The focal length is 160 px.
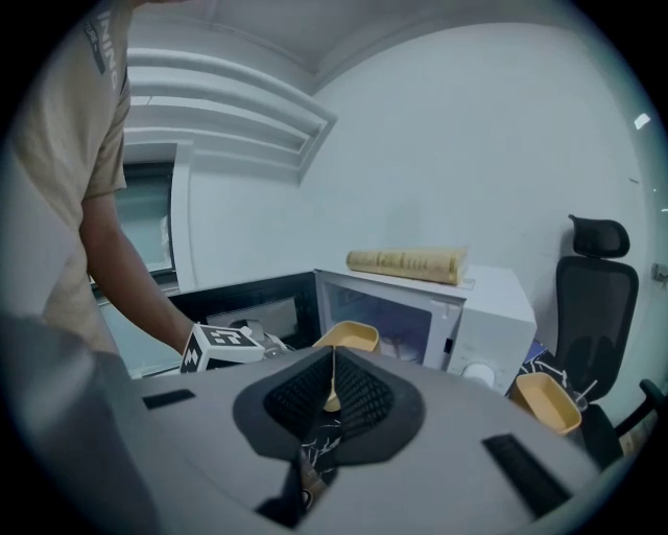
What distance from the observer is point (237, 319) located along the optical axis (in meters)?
0.321

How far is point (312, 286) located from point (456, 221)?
2.267 ft

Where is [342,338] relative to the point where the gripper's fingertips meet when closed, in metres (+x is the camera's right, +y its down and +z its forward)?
(0.023, 0.101, 0.217)

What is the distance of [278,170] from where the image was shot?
1.189m

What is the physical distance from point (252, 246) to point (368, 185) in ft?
3.041

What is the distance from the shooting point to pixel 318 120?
1035 millimetres

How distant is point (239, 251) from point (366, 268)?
1068 millimetres

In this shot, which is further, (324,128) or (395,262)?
(324,128)

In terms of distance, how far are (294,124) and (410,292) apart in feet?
4.842

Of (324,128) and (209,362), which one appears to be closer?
(209,362)

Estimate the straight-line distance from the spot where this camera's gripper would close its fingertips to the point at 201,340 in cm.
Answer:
11.8

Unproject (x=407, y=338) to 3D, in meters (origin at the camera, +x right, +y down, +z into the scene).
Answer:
(0.197, 0.194, 0.387)

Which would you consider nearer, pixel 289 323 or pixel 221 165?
pixel 289 323

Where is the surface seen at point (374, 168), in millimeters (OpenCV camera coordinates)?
(228, -584, 829)

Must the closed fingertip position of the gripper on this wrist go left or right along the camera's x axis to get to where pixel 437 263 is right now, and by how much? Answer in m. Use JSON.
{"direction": "right", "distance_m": 0.151}

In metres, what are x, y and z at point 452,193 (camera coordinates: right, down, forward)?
(0.535, -0.336, 0.585)

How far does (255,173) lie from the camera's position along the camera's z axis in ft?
3.484

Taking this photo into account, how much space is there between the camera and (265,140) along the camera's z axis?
1.068 m

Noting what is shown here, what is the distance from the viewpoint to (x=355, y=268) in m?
0.327

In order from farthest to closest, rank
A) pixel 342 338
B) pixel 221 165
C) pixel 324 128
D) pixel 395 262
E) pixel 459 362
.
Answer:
1. pixel 324 128
2. pixel 221 165
3. pixel 342 338
4. pixel 395 262
5. pixel 459 362

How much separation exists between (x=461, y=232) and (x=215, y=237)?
4.696 feet

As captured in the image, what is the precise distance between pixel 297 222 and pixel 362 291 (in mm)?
1219

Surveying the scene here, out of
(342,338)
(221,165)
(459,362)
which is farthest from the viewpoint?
(221,165)

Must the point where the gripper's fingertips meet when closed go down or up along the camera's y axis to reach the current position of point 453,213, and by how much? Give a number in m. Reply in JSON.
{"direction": "up", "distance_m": 0.298}

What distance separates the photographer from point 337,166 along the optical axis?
3.309 ft

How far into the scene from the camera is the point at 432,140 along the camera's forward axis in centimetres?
58.1

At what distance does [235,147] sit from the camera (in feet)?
3.013
